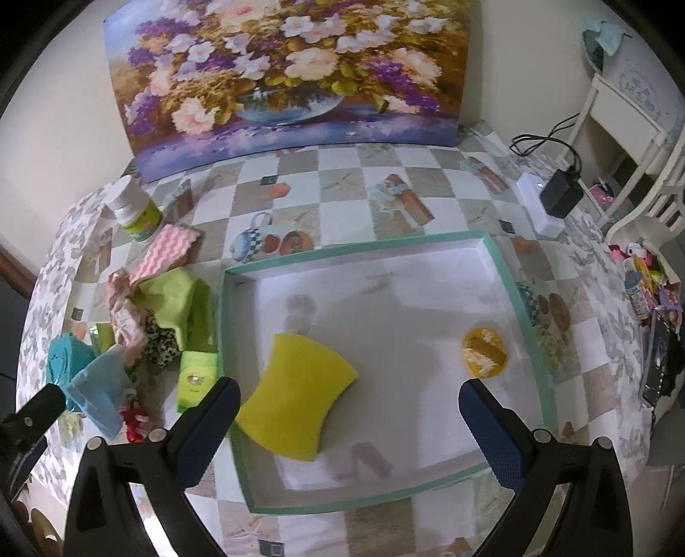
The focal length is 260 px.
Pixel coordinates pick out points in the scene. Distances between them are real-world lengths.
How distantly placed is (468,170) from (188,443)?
0.459 m

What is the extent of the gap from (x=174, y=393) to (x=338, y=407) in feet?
0.575

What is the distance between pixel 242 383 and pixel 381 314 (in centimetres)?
15.1

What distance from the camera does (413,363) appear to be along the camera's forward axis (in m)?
0.236

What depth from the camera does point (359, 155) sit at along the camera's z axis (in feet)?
1.183

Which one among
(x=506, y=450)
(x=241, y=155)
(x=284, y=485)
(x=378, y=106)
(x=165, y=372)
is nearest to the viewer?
(x=506, y=450)

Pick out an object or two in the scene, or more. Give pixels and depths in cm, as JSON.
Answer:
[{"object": "white tray", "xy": [428, 307], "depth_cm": 25.9}, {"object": "desk", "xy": [343, 189], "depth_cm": 32.7}, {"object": "yellow sponge", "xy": [296, 411], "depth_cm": 19.2}]

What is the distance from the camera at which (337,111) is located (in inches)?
13.07

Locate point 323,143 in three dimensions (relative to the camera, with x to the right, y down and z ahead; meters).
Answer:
(-0.038, -0.261, 0.377)

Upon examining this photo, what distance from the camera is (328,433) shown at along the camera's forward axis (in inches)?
8.31

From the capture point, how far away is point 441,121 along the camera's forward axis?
1.138 feet

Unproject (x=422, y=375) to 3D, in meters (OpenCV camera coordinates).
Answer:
(0.070, 0.069, 0.231)

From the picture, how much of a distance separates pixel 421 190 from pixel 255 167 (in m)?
0.254

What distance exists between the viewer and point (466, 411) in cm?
9.5

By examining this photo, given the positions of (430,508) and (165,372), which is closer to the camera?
(430,508)

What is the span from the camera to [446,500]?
181 millimetres

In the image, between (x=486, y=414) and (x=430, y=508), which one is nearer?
(x=486, y=414)

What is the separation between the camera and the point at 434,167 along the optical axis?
1.150 feet
